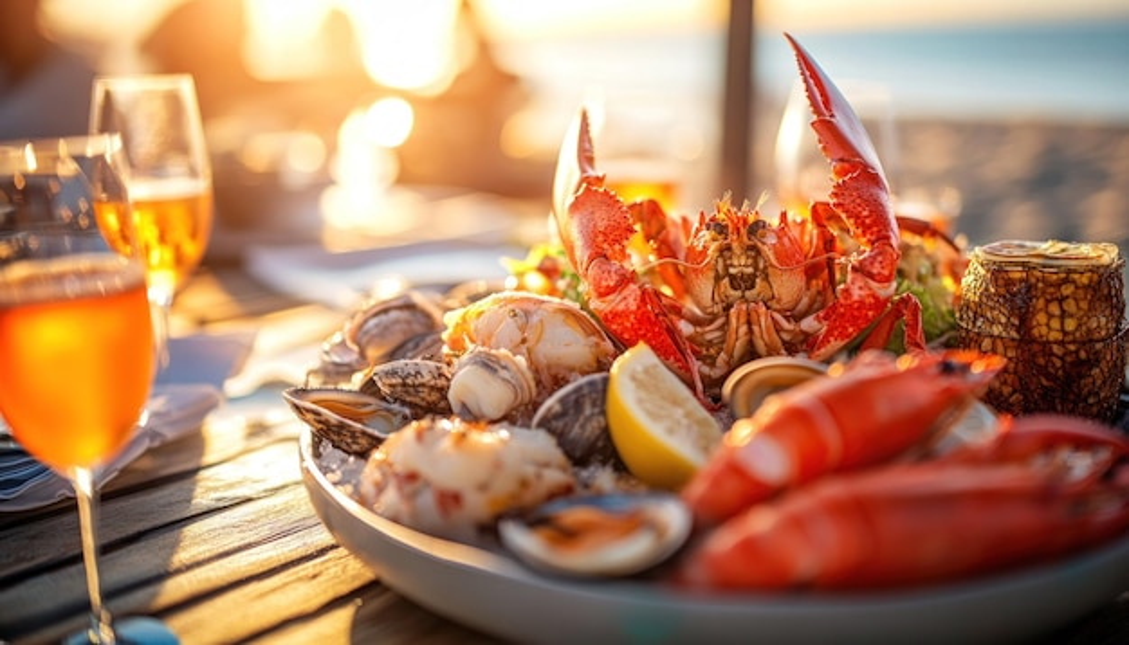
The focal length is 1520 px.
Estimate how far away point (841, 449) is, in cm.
60.8
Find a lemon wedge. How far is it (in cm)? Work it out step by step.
Position in the image: (657, 420)
Opposite edges: (624, 352), (686, 481)
Span in the image = √((686 − 624)² + (481 − 352)²) = 143 px
Physical span ≈ 6.6 cm
Depth = focal length × physical span / span in the image = 1520 × 6.6 / 143 = 70.2 cm
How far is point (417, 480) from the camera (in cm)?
65.0
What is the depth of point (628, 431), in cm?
69.1
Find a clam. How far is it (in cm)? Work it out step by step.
Position in the image: (599, 534)
Opposite edges: (502, 543), (691, 526)
Span in the image = √((691 − 502)² + (543 − 526)²) = 190 px
Physical span ≈ 7.6 cm
Depth = focal length × physical span / span in the image = 1520 × 7.6 / 190 = 60.8 cm
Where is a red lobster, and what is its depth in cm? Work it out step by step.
Position in the image: (742, 260)
Opposite edges: (576, 267), (897, 253)
Span in the image = √((897 − 576)² + (267 − 253)²) = 321 px
Physical span ≈ 18.2 cm
Depth = focal length × physical span / span in the image = 1520 × 18.2 / 321 = 86.2 cm
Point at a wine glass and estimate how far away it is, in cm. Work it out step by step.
Position in the image: (159, 179)
Opposite edges: (145, 74), (166, 363)
Span in the image = √((166 − 145)² + (363 − 74)²) = 290 px
Physical span ≈ 18.4 cm
Depth = focal length × physical span / span in the image = 1520 × 18.4 / 290 = 96.4 cm
